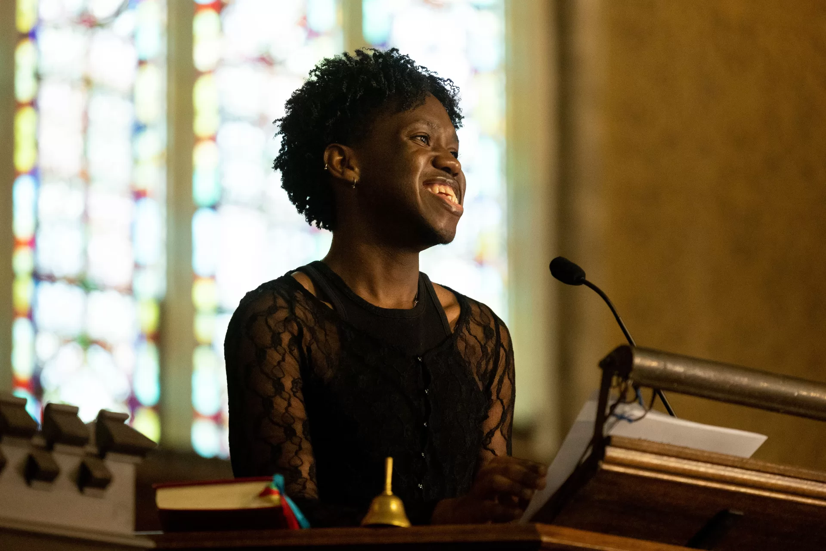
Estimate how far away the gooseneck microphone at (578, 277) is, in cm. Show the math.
Edge pixels: (549, 265), (676, 415)
True size parallel to the image plane ≈ 28.6 cm
Size in the image = sqrt((676 - 549)^2 + (415 - 265)^2) = 197 px
Focal length ≈ 3620 px
Distance from the camera = focal length * true size / size in the image = 3620 * 28.6 / 197 = 525.5 cm
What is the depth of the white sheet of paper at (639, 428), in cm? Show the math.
Edge pixels: (526, 508), (767, 437)
True size parallel to the image plane ≈ 33.1 cm
Size in the image = sqrt((767 - 526)^2 + (508 - 437)^2) = 251 px
Distance from the camera = focal length * true size / size in the image = 3620 * 33.1 / 251 = 477.4 cm
